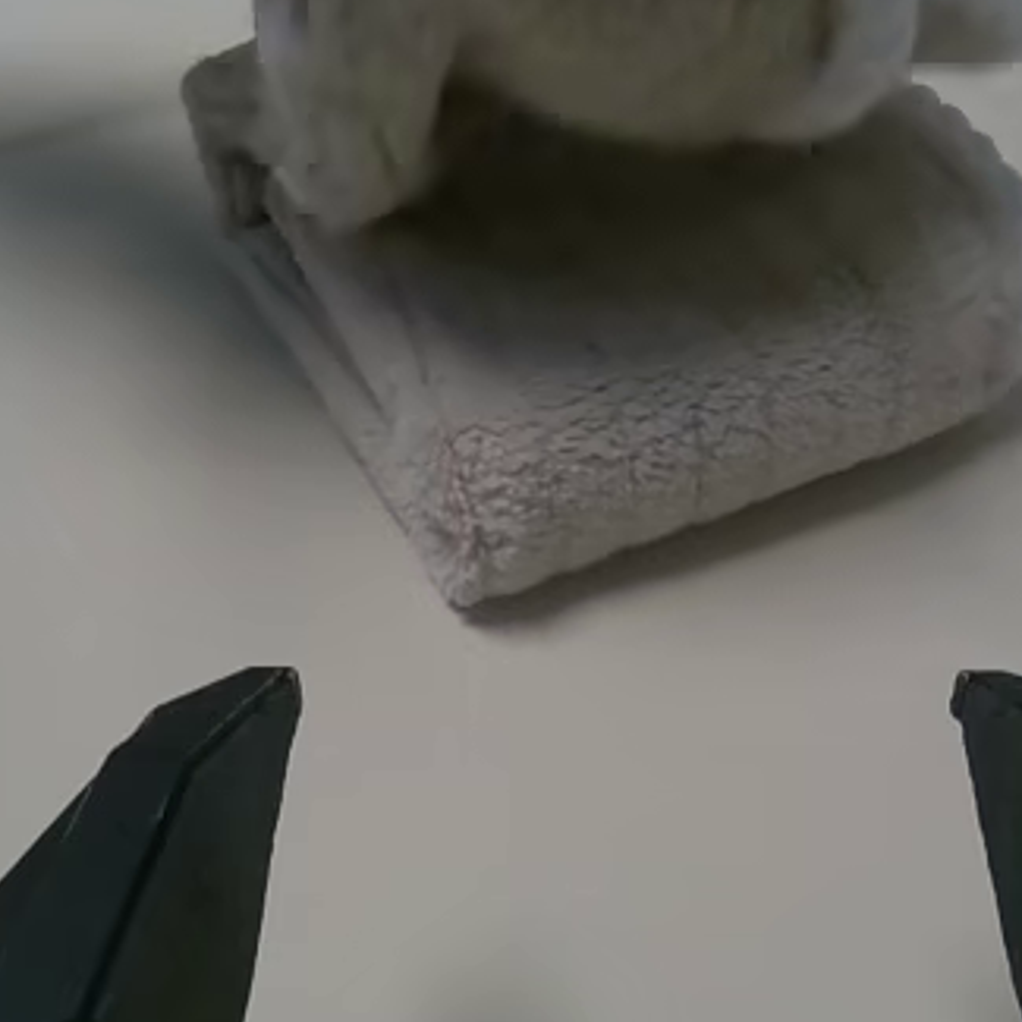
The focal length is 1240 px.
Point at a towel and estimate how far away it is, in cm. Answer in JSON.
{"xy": [611, 347], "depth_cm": 21.9}
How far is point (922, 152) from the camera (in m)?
0.24
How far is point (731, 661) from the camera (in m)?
0.20
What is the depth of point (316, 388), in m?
0.24
